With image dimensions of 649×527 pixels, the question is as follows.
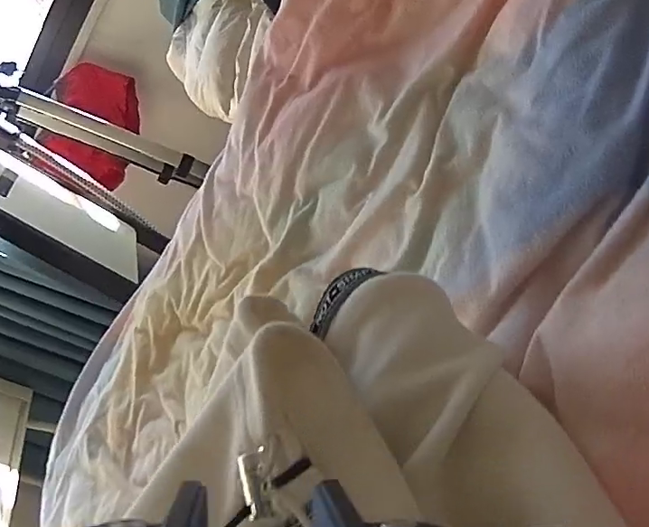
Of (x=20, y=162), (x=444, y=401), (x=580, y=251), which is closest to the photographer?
(x=444, y=401)

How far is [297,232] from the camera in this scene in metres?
0.49

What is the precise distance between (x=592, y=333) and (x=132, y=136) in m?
1.34

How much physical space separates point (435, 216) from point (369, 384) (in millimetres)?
152

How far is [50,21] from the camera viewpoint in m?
1.58

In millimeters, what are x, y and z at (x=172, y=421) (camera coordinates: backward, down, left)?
(-571, 138, 134)

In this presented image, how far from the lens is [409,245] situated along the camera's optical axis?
0.37 meters

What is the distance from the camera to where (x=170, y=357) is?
24.36 inches

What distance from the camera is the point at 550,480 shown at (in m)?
0.18

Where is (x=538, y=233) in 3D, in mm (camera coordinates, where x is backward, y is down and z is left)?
(-282, -14, -93)

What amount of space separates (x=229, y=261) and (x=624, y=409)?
406 millimetres

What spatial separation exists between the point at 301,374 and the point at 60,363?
2012 millimetres

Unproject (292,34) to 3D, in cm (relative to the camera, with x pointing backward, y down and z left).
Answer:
(-54.8, -19.4, 2.4)

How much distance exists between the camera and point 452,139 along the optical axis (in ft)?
1.23

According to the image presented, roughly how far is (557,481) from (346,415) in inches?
2.66

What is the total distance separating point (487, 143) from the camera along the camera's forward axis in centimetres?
34.6

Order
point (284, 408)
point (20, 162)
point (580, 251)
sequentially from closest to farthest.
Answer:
point (284, 408) < point (580, 251) < point (20, 162)

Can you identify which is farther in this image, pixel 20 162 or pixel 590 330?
pixel 20 162

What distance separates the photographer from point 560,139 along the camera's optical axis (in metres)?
0.29

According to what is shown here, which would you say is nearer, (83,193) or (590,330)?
(590,330)

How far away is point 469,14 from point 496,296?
195 millimetres

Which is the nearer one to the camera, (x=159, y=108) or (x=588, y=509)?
(x=588, y=509)

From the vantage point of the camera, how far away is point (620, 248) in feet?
0.79
